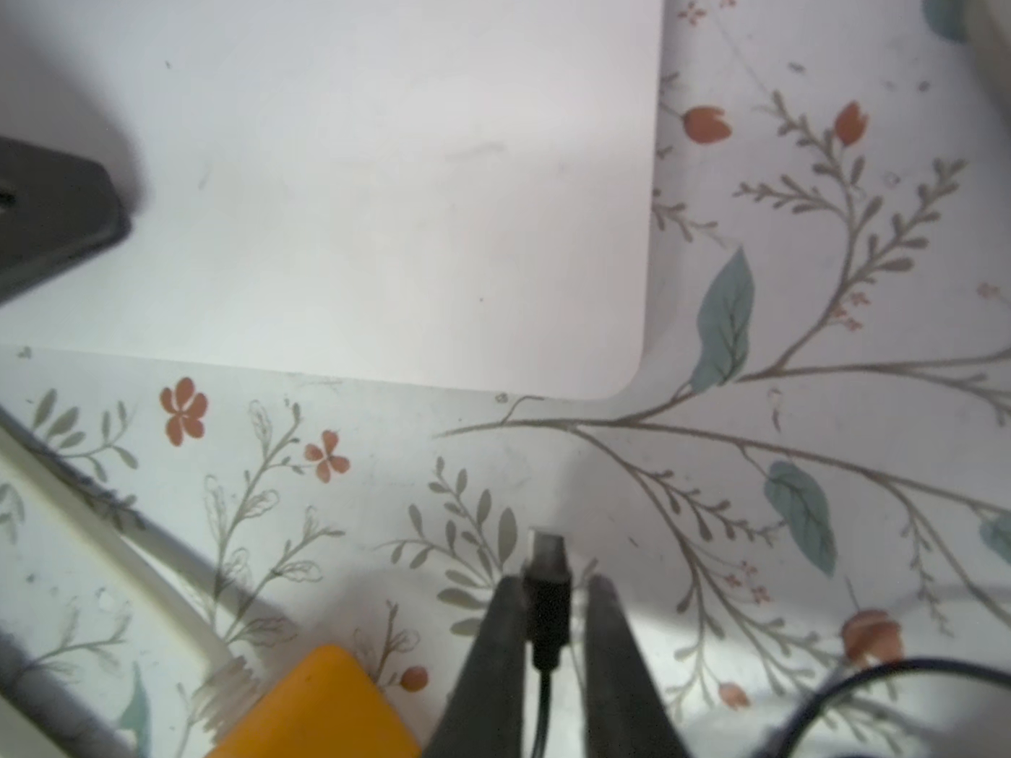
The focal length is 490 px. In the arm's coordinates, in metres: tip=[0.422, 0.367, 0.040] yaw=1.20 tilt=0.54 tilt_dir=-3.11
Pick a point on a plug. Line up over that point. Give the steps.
Plug: at (547, 579)
Spot straight below the gripper: (560, 602)
Offset right in the picture ≈ -0.003 m
Offset up in the picture ≈ 0.004 m
Picture right, in the arm's axes = (cos(yaw), sin(yaw)) = (cos(1.20), sin(1.20)) = (0.362, 0.932)
Picture up, in the arm's axes = (-sin(yaw), cos(yaw)) = (-0.932, 0.362)
Move = offset right × picture right + offset up × picture up = -0.003 × (0.362, 0.932) + 0.004 × (-0.932, 0.362) = (-0.005, -0.001) m
Goal = tip + move = (0.422, 0.367) + (-0.005, -0.001) = (0.417, 0.366) m
Length of the move = √((-0.005)² + (-0.001)²) = 0.005 m
Lined up before moving (within 0.02 m)? 0.005 < 0.02, so yes
